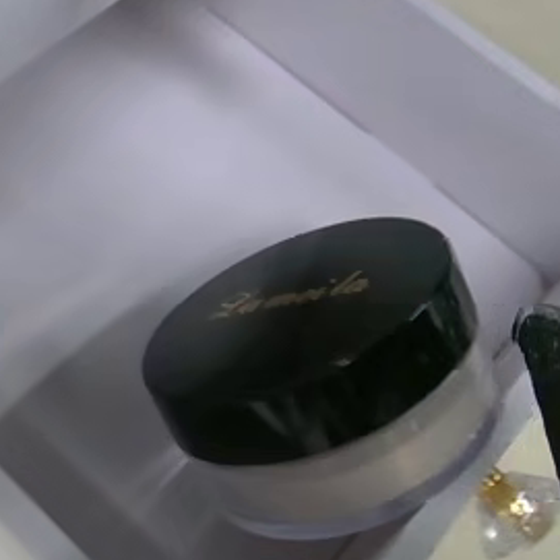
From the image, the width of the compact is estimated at 4.9 centimeters.
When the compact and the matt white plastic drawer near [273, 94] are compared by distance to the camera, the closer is the compact.
